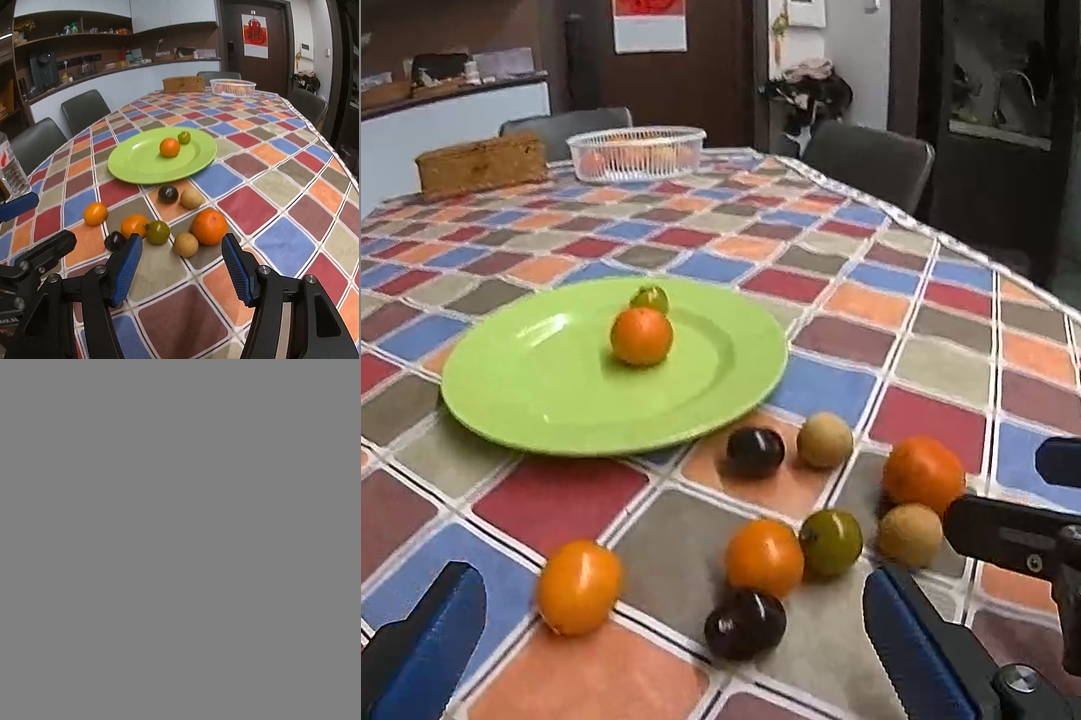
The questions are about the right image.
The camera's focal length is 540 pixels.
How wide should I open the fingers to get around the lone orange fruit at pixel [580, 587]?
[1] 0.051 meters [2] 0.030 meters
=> 2
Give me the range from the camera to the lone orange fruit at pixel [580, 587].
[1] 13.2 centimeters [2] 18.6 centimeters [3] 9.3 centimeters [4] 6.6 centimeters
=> 2
